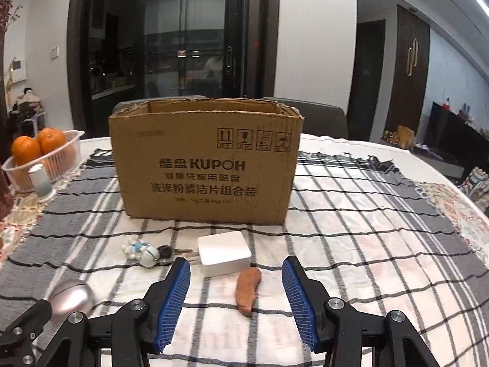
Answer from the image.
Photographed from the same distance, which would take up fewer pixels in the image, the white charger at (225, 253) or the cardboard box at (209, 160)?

The white charger.

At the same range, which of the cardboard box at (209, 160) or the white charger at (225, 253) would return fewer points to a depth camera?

The white charger.

